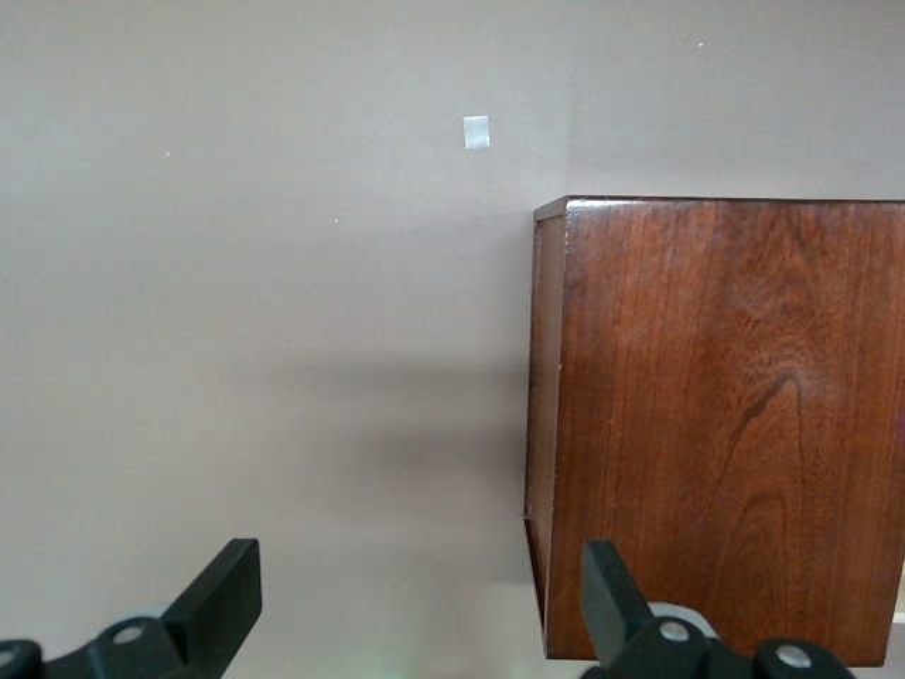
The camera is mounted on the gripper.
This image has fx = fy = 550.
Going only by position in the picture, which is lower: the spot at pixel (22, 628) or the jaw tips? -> the spot at pixel (22, 628)
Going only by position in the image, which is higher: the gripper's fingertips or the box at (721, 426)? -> the box at (721, 426)
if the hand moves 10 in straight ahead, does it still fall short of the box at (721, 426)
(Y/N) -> N
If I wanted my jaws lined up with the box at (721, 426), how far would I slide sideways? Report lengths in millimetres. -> 192 right
